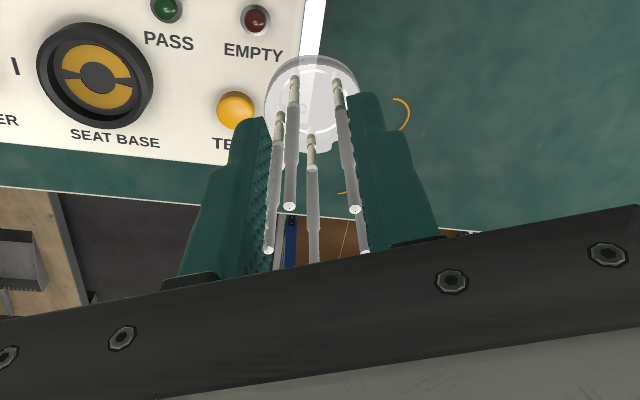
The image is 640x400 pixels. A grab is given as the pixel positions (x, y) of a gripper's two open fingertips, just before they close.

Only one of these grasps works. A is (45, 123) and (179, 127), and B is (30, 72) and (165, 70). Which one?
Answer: B

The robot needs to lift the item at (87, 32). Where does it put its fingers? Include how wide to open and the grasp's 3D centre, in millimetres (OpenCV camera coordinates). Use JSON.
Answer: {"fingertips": [[30, 17], [159, 126]], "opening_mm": 77, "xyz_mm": [-116, -66, 225]}

